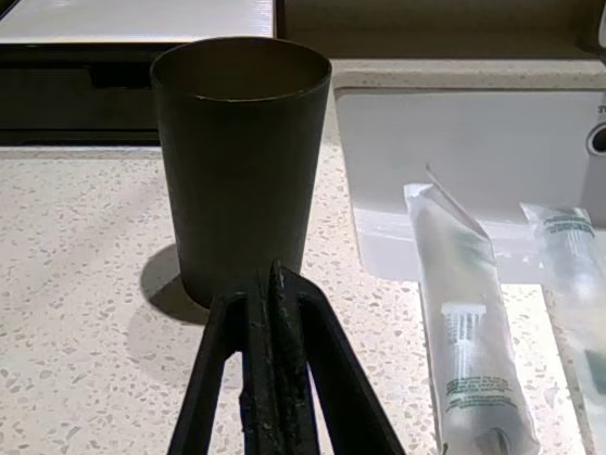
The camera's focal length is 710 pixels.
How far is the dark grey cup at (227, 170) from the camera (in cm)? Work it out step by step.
Actual span ≈ 6.8 cm
Edges: (167, 179), (318, 157)
Span in pixels = √((318 - 167)² + (179 - 157)²) = 153 px
Depth = focal length · actual span / span in pixels = 710 · 6.8 / 153 = 31.6 cm
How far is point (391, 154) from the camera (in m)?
0.633
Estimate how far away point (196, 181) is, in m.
0.310
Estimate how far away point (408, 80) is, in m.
0.601
